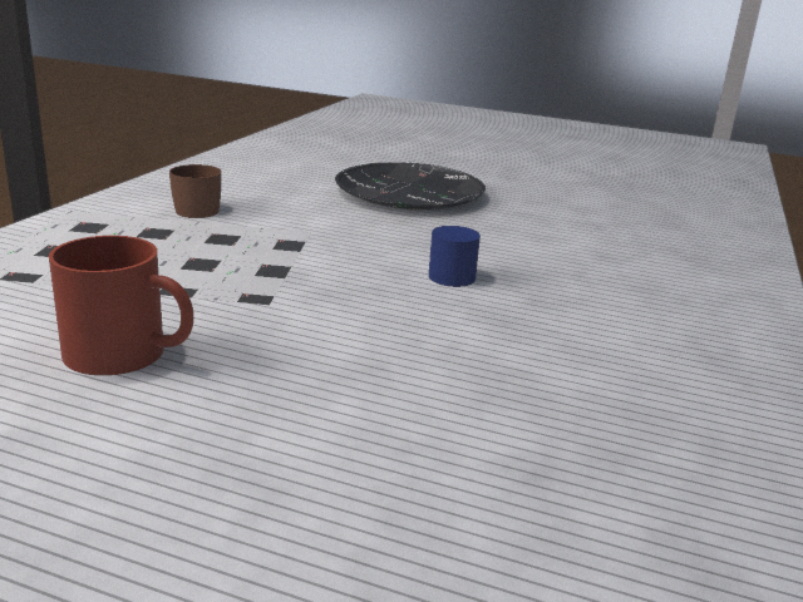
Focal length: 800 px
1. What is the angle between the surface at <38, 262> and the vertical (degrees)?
90
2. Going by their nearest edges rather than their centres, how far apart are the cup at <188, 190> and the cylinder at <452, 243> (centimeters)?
29.2
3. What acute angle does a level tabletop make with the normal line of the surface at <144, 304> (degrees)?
0
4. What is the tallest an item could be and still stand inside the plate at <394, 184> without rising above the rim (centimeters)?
1.4
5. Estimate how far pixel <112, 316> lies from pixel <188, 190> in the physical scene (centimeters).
37.3
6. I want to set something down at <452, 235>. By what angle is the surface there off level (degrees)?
1
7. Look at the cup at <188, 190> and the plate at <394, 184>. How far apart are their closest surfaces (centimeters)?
16.0
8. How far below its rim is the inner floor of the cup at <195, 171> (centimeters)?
4.9
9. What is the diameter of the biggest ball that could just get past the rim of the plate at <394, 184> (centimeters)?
20.0
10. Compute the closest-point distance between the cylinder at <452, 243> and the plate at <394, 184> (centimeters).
16.8
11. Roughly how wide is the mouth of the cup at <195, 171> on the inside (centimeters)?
5.8
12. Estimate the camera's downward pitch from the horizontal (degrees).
24
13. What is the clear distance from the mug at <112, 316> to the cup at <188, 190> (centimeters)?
29.5
